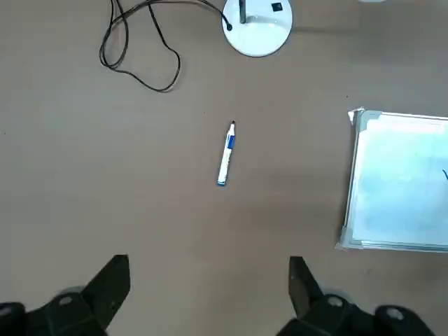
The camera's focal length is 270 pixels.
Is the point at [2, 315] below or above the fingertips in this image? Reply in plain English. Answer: In the image, the point at [2, 315] is below the fingertips.
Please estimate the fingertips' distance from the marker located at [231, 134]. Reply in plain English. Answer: Measured at the fingertips, my distance to the marker located at [231, 134] is 420 millimetres.
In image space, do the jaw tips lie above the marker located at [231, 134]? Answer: No.
